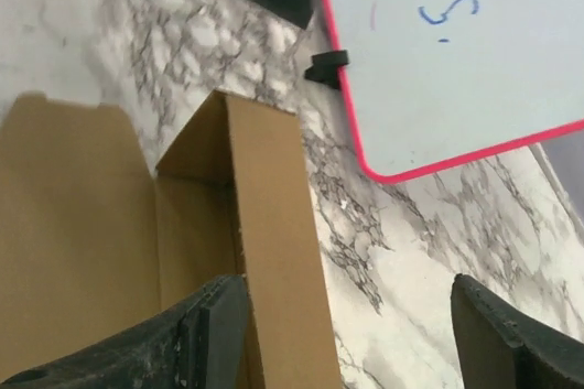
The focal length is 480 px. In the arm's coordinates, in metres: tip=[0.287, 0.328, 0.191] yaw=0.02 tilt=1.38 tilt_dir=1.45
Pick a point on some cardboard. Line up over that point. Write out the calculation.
Cardboard: at (54, 246)
Spot straight below the gripper: (253, 332)
Gap right in the image ≈ -0.081 m
Gap up in the image ≈ 0.059 m
Image right, in the arm's axes = (cos(yaw), sin(yaw)) = (cos(0.02), sin(0.02)) = (1.000, 0.020)
Image up, in the arm's axes = (-sin(yaw), cos(yaw)) = (-0.020, 1.000)
Move = gap right * image right + gap up * image up = -0.081 * (1.000, 0.020) + 0.059 * (-0.020, 1.000) = (-0.082, 0.057) m
Target = tip + move = (0.287, 0.328) + (-0.082, 0.057) = (0.205, 0.385) m
Distance to move = sqrt((-0.082)^2 + 0.057^2) = 0.100 m
Lined up already (within 0.02 m)? 0.100 >= 0.02, so no
